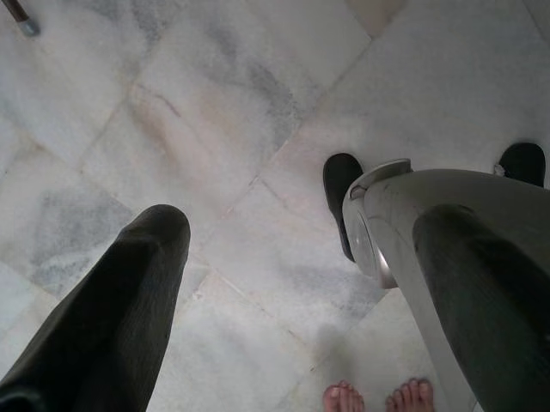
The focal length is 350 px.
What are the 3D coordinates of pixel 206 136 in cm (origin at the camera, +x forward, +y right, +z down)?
(58.9, -12.1, -11.8)

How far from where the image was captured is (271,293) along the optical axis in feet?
2.052

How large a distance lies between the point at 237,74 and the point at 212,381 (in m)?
0.564

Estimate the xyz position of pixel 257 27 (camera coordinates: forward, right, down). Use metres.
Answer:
(0.557, -0.033, -0.288)

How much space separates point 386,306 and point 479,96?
15.02 inches

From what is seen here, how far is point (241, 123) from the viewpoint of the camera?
0.582 metres

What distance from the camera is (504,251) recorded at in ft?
0.230

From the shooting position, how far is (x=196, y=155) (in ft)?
1.954

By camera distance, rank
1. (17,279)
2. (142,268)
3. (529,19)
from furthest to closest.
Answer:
1. (17,279)
2. (529,19)
3. (142,268)

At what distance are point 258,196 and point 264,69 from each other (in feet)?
0.690

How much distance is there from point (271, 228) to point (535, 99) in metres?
0.470

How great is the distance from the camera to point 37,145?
614mm

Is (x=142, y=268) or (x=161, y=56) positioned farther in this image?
(x=161, y=56)

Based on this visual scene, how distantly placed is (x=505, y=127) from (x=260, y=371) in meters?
0.598

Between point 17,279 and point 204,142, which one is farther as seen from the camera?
point 17,279

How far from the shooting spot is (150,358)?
71 millimetres

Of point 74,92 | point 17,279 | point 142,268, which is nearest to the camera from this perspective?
point 142,268

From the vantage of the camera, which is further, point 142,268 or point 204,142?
point 204,142

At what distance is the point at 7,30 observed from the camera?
583mm

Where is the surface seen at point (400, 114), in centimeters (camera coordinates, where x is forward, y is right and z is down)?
(56.0, 19.9, -14.7)

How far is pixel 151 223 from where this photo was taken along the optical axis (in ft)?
0.277

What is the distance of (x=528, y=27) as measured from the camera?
20.76 inches

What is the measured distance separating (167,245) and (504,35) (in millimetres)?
647
